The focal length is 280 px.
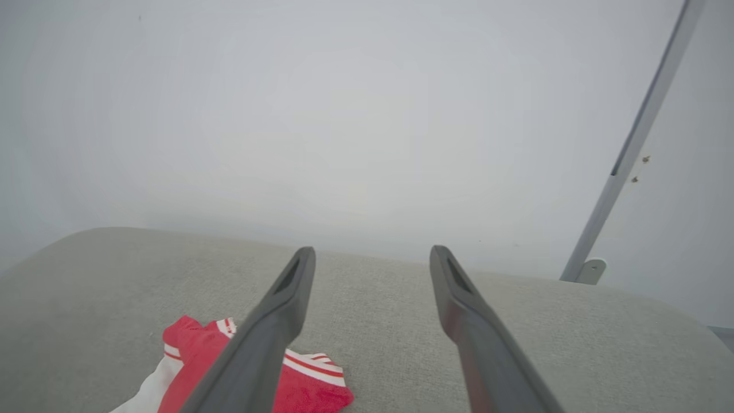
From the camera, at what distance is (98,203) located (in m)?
0.719

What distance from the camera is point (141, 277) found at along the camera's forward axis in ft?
1.384

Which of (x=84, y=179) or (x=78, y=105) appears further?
(x=84, y=179)

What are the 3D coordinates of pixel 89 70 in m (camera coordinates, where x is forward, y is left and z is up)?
(0.524, 0.528, 0.259)

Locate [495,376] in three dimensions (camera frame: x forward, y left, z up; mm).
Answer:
(63, -29, -38)

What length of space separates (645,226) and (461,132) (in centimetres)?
41.0

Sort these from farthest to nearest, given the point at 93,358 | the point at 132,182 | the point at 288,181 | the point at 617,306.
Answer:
the point at 132,182 > the point at 288,181 > the point at 617,306 > the point at 93,358

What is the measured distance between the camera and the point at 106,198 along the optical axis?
703 millimetres

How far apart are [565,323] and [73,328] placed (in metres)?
0.608

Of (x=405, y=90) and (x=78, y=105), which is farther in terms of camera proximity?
(x=78, y=105)

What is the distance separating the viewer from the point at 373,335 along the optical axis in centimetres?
32.2

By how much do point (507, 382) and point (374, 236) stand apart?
53.2 cm

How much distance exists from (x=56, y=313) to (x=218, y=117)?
1.226 feet

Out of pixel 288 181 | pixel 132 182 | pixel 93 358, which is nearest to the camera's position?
pixel 93 358

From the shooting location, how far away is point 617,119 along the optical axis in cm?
40.6

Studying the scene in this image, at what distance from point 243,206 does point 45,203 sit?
0.660 metres

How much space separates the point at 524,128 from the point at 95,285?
0.688m

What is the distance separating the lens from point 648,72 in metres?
0.371

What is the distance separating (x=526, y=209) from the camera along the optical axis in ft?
1.641

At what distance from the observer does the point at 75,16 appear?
18.67 inches

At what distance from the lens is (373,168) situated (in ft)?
1.693

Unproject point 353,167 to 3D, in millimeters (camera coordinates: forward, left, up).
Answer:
(522, 22, 68)

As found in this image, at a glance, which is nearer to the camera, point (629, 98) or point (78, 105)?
point (629, 98)
